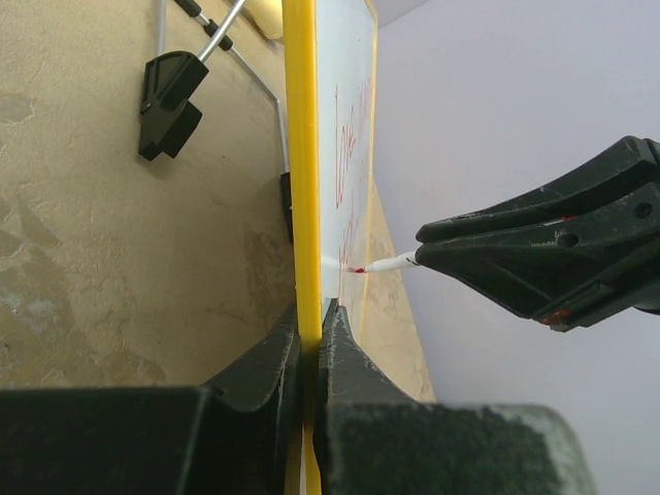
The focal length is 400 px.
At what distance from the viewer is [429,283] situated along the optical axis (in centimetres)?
65.5

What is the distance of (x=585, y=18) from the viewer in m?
0.60

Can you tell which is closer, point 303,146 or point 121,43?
point 303,146

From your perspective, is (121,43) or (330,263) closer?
(330,263)

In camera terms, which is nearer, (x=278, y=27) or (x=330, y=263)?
(x=330, y=263)

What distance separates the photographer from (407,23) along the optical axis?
72.0 cm

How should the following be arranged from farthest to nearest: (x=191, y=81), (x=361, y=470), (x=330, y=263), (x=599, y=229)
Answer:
(x=191, y=81) > (x=599, y=229) > (x=330, y=263) > (x=361, y=470)

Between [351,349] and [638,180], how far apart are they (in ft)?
0.63

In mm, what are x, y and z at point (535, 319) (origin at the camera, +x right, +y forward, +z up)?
(120, 241, -41)

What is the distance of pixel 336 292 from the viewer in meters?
0.15

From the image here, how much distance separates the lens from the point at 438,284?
0.65 m

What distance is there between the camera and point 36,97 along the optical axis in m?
0.18

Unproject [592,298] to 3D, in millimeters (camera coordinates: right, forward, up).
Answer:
(141, 219, -26)

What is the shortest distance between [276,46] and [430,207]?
0.34m

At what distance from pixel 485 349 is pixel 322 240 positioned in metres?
0.57

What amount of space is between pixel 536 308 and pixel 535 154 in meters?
0.45

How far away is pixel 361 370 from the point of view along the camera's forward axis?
0.09 m

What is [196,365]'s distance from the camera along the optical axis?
8.55 inches

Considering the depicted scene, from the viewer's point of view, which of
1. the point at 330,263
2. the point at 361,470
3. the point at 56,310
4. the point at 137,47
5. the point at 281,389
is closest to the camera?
the point at 361,470

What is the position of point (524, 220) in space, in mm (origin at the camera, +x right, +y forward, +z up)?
(107, 228, 17)

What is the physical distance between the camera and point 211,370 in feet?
0.74

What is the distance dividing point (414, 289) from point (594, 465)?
342 mm

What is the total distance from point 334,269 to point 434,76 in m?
0.65
